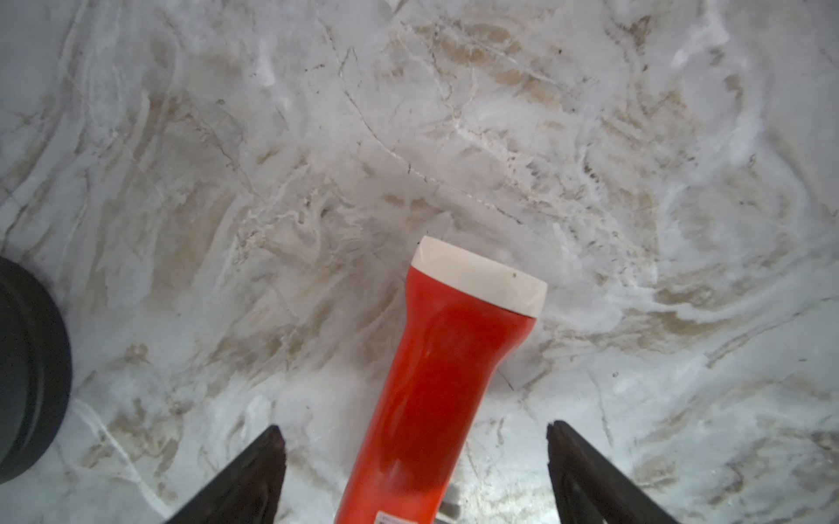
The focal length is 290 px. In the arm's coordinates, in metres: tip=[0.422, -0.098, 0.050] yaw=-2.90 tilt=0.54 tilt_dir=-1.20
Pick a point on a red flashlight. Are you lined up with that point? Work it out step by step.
Red flashlight: at (435, 385)
Spot straight below the gripper: (415, 433)
Offset right in the picture ≈ 0.007 m
Offset up in the picture ≈ 0.016 m
Picture right, in the arm's axes = (cos(yaw), sin(yaw)) = (cos(-2.90), sin(-2.90)) = (-0.971, -0.239)
Picture up, in the arm's axes = (-sin(yaw), cos(yaw)) = (0.239, -0.971)
Move = offset right · picture right + offset up · picture up = 0.007 · (-0.971, -0.239) + 0.016 · (0.239, -0.971) = (-0.003, -0.017) m
Goal = tip + move = (0.422, -0.098) + (-0.003, -0.017) = (0.419, -0.115) m
Distance to move = √((-0.003)² + (-0.017)²) = 0.017 m
Lined up (within 0.02 m)? 0.017 < 0.02, so yes
